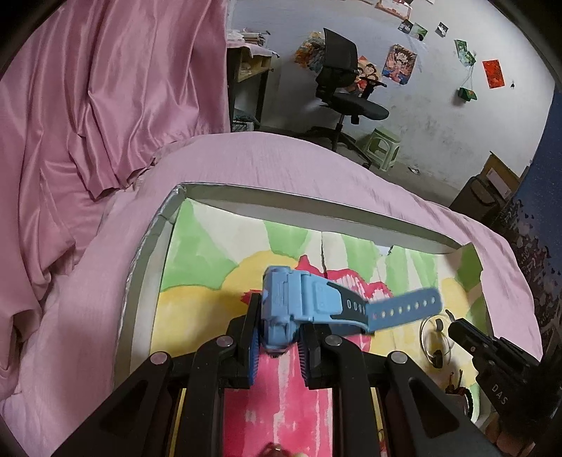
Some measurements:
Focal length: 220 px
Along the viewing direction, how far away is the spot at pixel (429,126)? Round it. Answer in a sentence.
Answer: The z-distance from the camera to the spot at pixel (429,126) is 146 cm.
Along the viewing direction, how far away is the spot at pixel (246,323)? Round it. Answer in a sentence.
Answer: The z-distance from the camera to the spot at pixel (246,323) is 9 cm.
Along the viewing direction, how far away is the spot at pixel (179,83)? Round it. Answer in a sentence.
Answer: The z-distance from the camera to the spot at pixel (179,83) is 48 cm.
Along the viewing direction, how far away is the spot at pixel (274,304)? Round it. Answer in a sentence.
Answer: The z-distance from the camera to the spot at pixel (274,304) is 9 cm.
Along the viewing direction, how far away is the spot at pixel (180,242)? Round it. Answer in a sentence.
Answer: The z-distance from the camera to the spot at pixel (180,242) is 14 cm.
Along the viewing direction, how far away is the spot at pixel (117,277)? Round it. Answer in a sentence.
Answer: The z-distance from the camera to the spot at pixel (117,277) is 13 cm.
